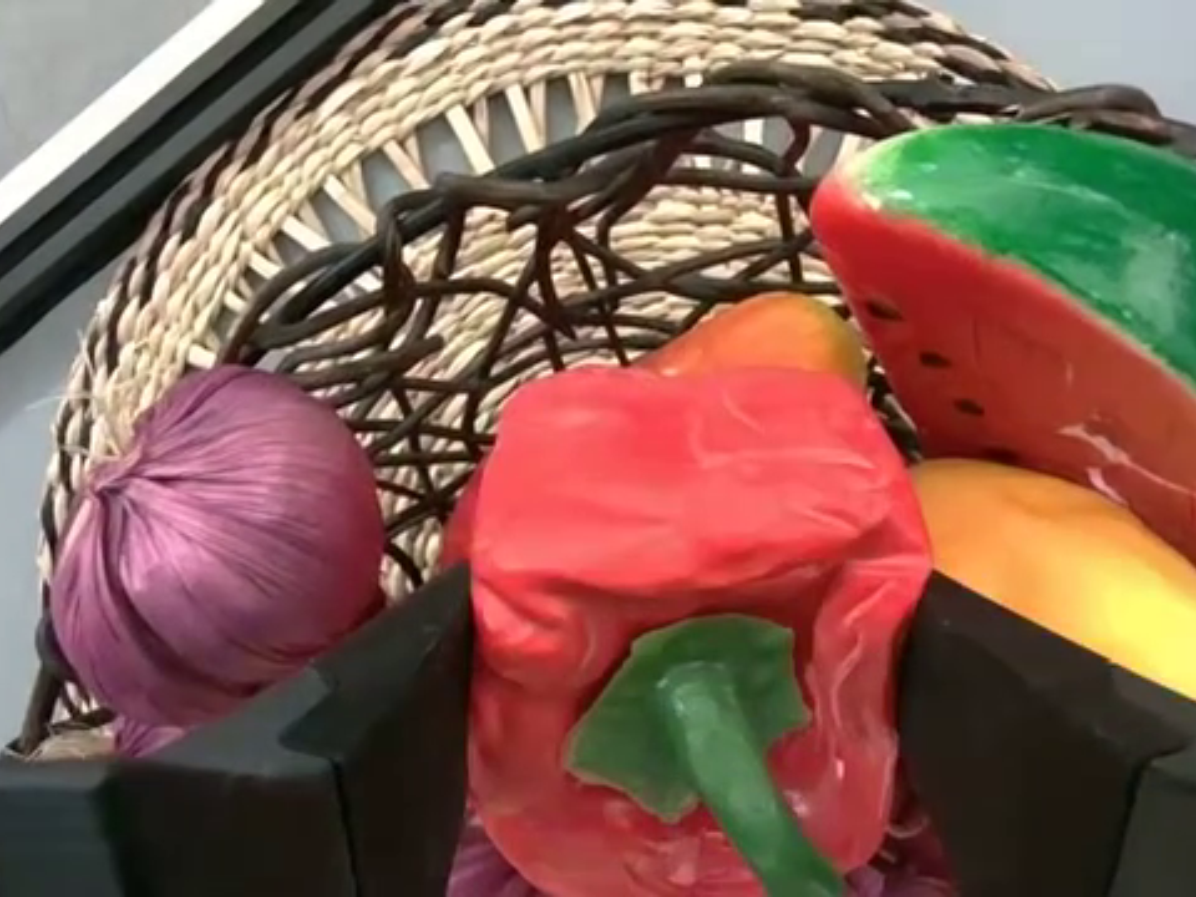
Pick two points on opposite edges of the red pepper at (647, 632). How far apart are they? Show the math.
Actual size ≈ 4.6 cm
Endpoints: (479, 632), (898, 632)
Apparent size = 898 − 479 = 419 px
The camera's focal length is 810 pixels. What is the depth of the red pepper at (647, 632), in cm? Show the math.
Depth = focal length × actual size / apparent size = 810 × 4.6 / 419 = 8.9 cm
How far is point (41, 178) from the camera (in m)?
0.23
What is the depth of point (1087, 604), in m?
0.12
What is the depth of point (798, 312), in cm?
16.1
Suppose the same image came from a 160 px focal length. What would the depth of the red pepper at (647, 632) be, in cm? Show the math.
Depth = focal length × actual size / apparent size = 160 × 4.6 / 419 = 1.8 cm
